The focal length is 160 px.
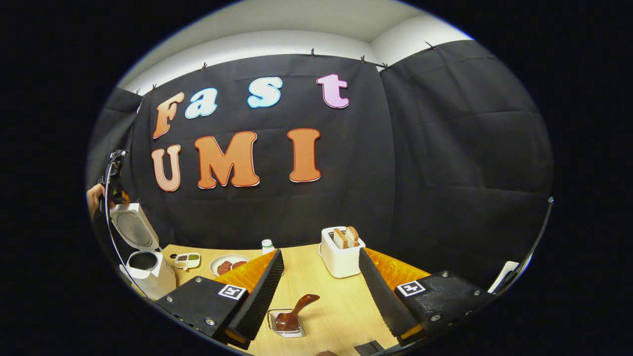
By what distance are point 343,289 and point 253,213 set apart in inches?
23.33

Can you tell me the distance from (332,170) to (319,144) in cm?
17.0

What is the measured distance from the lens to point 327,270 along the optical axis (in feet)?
1.779

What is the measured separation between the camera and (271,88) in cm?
70.0

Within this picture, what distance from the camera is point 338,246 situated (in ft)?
1.583

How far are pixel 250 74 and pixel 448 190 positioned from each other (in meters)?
1.233

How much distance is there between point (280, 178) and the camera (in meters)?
0.770

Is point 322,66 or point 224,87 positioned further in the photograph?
point 322,66

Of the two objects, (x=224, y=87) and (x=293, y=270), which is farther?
(x=224, y=87)

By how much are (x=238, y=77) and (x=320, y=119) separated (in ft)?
1.940

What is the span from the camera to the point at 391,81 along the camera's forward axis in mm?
743

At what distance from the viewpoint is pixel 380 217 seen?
0.904m

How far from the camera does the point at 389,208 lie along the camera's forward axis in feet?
2.976

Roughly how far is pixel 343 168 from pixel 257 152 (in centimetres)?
46.0

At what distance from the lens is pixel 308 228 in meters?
0.832

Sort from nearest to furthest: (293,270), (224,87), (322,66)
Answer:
(293,270) < (224,87) < (322,66)

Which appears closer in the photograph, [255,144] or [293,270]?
[293,270]

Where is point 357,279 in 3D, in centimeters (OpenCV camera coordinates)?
(14.2, 40.2, 46.1)

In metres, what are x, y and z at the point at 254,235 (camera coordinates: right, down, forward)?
(-0.348, 0.334, 0.778)

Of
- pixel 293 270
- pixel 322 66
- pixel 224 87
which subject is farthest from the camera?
pixel 322 66

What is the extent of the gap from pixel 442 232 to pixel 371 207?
0.454 metres

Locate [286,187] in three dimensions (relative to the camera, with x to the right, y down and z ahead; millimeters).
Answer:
(-161, 32, 781)

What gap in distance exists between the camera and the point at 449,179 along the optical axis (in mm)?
512
